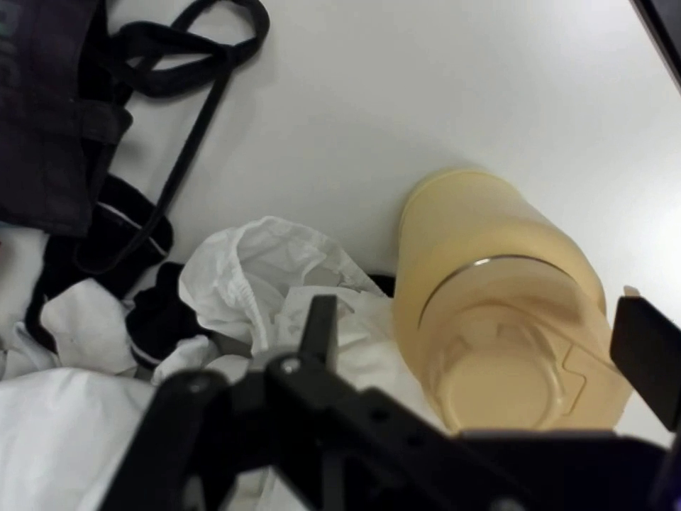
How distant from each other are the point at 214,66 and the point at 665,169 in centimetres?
33.8

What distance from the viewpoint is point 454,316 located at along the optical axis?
17.3 cm

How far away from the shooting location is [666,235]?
38.2 centimetres

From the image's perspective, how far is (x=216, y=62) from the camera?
382 millimetres

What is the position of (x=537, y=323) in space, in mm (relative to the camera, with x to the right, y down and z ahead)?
(63, 22, 163)

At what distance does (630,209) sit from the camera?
1.246 ft

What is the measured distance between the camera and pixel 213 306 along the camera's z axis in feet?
1.180

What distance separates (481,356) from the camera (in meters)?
0.157

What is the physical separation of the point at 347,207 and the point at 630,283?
0.230 m

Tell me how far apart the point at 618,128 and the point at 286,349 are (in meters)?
0.282

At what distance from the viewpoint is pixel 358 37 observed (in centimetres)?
37.3

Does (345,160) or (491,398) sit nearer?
(491,398)

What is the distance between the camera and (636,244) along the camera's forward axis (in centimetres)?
38.7

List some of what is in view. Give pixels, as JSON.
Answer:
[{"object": "bottle", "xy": [456, 220]}]

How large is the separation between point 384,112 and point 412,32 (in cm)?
5.8

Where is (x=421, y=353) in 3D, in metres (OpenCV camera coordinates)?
(0.029, 0.035, 0.184)

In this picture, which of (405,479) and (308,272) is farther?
(308,272)

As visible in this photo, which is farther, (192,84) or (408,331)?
(192,84)
